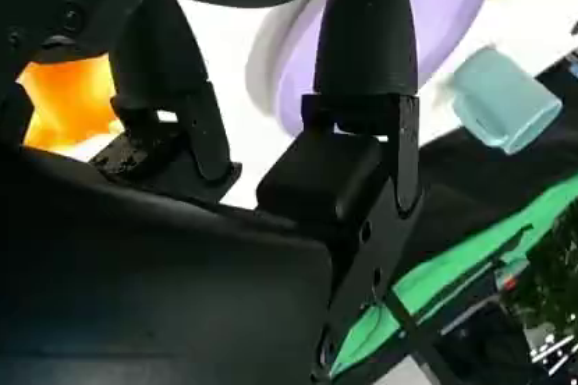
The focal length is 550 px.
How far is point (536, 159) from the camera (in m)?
1.058
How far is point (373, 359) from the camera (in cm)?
104.7
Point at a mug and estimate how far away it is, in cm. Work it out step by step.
Pixel: (502, 103)
Edge pixels: (472, 134), (524, 72)
Apparent size = sqrt((524 - 472)**2 + (134 - 72)**2) = 81 px
Actual size ~ 8.9 cm
Depth = focal length * actual size / apparent size = 550 * 8.9 / 81 = 60.4 cm
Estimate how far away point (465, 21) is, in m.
0.447
